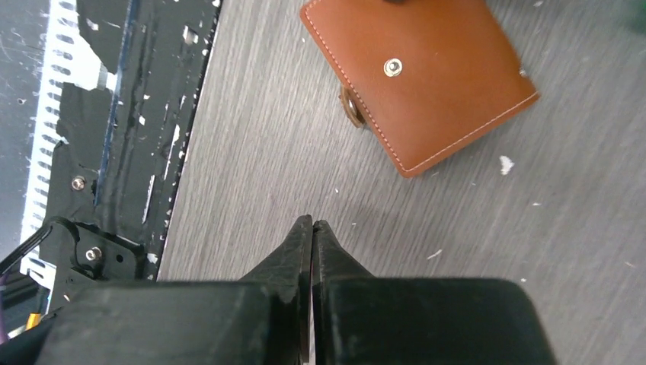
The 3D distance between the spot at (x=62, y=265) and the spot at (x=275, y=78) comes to 8.8 inches.
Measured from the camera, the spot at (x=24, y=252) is 9.0 inches away.
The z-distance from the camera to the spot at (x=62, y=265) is 10.1 inches.
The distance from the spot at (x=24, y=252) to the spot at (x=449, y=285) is 11.6 inches.
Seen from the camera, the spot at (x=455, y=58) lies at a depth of 6.2 inches.
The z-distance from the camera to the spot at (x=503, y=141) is 7.1 inches.
